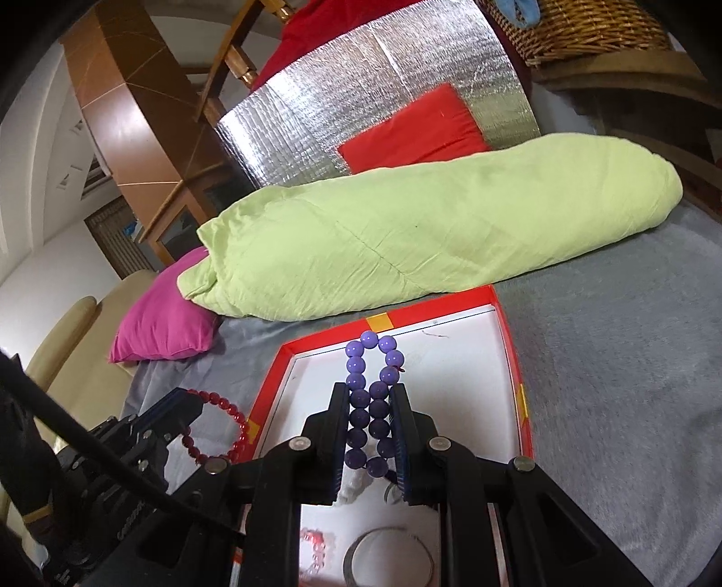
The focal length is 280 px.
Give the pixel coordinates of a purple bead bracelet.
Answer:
(372, 361)

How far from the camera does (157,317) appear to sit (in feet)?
1.75

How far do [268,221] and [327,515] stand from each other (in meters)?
0.39

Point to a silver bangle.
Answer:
[388, 558]

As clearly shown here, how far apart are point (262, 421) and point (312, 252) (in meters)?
0.22

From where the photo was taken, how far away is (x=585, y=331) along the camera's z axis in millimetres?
183

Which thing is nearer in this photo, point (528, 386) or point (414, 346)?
point (528, 386)

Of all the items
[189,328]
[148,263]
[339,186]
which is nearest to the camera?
[339,186]

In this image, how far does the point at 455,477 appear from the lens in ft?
0.20

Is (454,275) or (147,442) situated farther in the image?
(454,275)

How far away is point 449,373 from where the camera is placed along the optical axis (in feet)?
0.74

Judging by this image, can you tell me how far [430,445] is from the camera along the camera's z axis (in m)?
0.07

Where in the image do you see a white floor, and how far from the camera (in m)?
(459, 369), 0.225 m

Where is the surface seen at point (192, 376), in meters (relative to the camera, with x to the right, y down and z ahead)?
(-0.415, 0.138, 0.562)

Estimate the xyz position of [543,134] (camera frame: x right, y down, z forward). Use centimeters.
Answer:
(55.0, -57.0, 58.3)

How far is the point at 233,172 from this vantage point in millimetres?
876

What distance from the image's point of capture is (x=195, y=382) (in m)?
0.53

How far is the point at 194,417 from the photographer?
0.15 metres

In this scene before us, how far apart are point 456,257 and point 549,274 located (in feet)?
0.36

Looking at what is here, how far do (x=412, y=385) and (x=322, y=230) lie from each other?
0.22m
